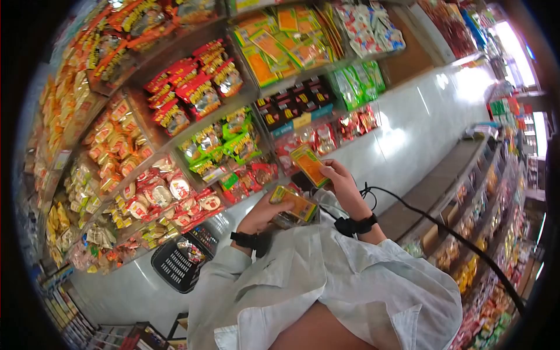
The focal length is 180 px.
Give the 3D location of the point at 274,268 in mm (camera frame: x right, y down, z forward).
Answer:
(-22, 167, 307)

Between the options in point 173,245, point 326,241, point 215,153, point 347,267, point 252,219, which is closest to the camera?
point 347,267

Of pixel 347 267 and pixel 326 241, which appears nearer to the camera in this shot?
pixel 347 267

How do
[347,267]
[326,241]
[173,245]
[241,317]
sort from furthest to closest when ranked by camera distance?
[173,245], [326,241], [347,267], [241,317]

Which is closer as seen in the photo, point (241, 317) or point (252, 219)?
point (241, 317)

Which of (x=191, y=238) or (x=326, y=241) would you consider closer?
(x=326, y=241)

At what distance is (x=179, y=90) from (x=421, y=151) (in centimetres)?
213.7

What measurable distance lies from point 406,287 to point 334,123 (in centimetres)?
71.5

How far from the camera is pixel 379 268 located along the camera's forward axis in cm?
24.0

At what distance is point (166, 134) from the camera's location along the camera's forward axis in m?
0.428

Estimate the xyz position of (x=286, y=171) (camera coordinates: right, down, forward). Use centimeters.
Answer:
(0.4, -3.4, 82.9)

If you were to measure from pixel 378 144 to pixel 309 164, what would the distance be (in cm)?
137.9

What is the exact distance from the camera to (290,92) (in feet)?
2.011

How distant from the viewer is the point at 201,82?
387mm

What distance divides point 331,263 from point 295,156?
0.907ft

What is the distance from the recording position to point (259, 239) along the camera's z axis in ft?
1.455

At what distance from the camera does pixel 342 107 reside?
2.092ft

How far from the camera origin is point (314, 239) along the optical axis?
1.214 feet

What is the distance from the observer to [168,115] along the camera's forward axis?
385 millimetres

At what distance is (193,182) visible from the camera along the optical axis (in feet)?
1.877

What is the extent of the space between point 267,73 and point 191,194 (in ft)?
1.503

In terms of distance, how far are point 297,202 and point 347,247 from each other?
0.184 meters

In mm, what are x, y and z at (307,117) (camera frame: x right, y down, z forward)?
(79, -234, 645)
